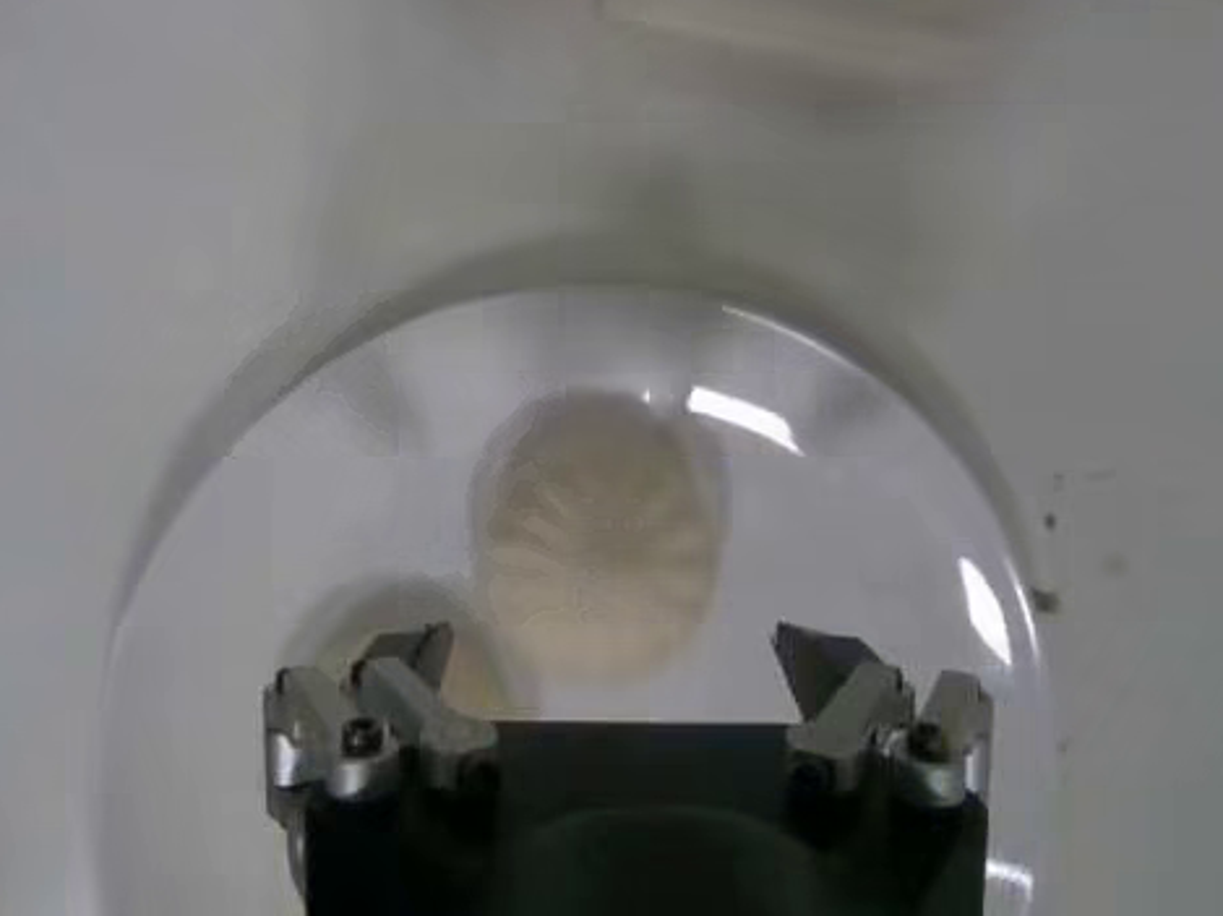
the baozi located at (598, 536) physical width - 8.6 cm
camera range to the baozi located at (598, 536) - 28.8 cm
